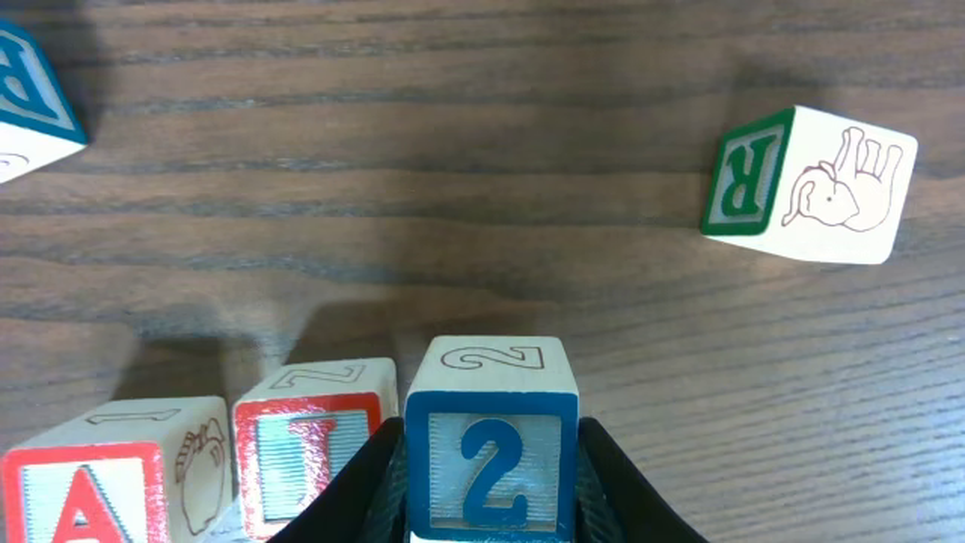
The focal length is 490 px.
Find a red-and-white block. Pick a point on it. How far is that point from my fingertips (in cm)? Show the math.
Where the fingertips would meet: pixel (481, 445), depth: about 9.5 cm
Red-and-white block: pixel (309, 415), depth: about 9.9 cm
Forward = object depth - fingertip depth = 9.9 - 9.5 = 0.4 cm
Right of the fingertips: about -3.5 cm
Down from the fingertips: about -0.5 cm
Total distance = sqrt(forward^2 + right^2 + down^2) = sqrt(0.4^2 + (-3.5)^2 + (-0.5)^2) = 3.6 cm
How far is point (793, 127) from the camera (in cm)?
10.5
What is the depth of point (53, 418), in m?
0.123
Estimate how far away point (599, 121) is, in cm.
13.2
